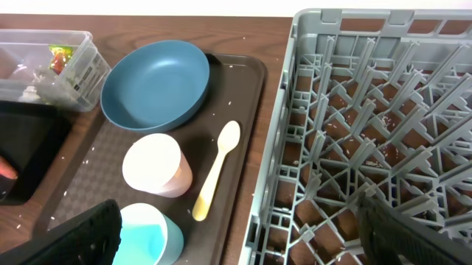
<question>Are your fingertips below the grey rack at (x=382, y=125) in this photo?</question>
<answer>yes</answer>
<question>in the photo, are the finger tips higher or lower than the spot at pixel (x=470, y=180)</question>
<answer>lower</answer>
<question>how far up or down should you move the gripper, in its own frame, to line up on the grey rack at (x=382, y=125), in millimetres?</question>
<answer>down by 65</answer>
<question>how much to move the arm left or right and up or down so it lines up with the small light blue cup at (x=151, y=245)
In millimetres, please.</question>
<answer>left by 114 / down by 209</answer>
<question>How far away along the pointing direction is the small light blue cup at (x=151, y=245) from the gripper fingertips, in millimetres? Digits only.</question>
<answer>160</answer>
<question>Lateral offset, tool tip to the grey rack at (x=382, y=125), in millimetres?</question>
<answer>right by 214</answer>
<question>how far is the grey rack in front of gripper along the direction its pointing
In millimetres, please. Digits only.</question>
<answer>248</answer>
